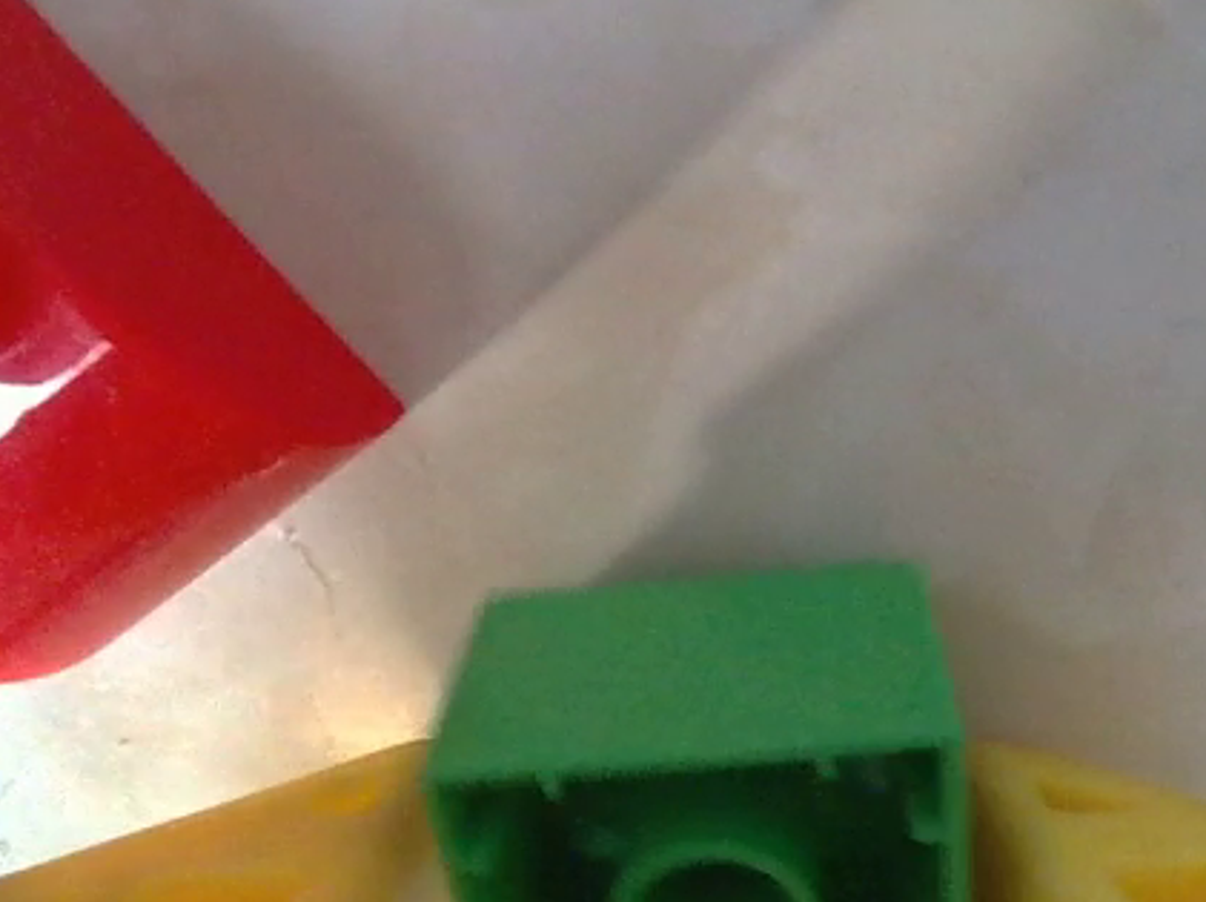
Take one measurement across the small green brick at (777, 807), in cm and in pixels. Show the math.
Physical size ≈ 3.3 cm
Endpoints: (431, 817), (970, 802)
Size in pixels = √((970 - 431)² + (817 - 802)²) = 539 px
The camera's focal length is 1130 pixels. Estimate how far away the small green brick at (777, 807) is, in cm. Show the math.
Depth = focal length × physical size / size in pixels = 1130 × 3.3 / 539 = 6.9 cm
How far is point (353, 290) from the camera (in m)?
0.079
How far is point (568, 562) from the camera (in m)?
0.086
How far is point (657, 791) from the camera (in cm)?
7.3
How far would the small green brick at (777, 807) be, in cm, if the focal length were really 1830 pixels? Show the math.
Depth = focal length × physical size / size in pixels = 1830 × 3.3 / 539 = 11.2 cm
